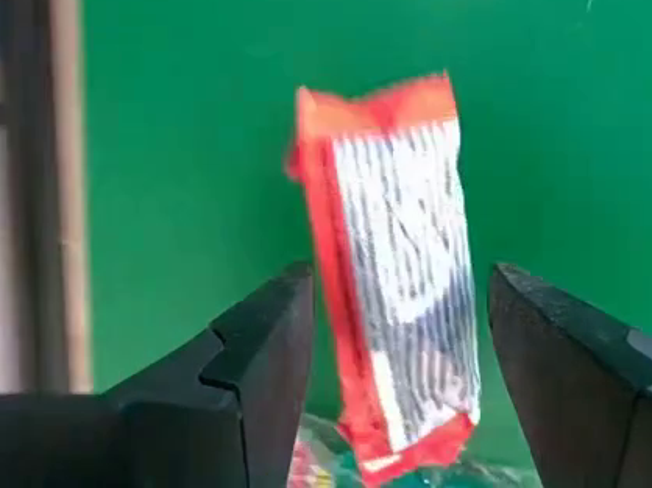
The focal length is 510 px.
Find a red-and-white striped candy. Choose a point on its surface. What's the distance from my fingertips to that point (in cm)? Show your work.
Where the fingertips would meet: at (415, 292), depth ≈ 10.9 cm
Red-and-white striped candy: at (392, 293), depth ≈ 10.5 cm
Ahead = object depth - fingertip depth = 10.5 - 10.9 = -0.4 cm
Right of the fingertips ≈ -0.5 cm
Down from the fingertips ≈ 0.0 cm
Straight-line distance = √(ahead² + right² + down²) = √((-0.4)² + (-0.5)² + 0.0²) = 0.6 cm
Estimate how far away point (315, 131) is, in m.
0.107
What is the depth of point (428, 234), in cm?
10.7
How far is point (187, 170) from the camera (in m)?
0.126
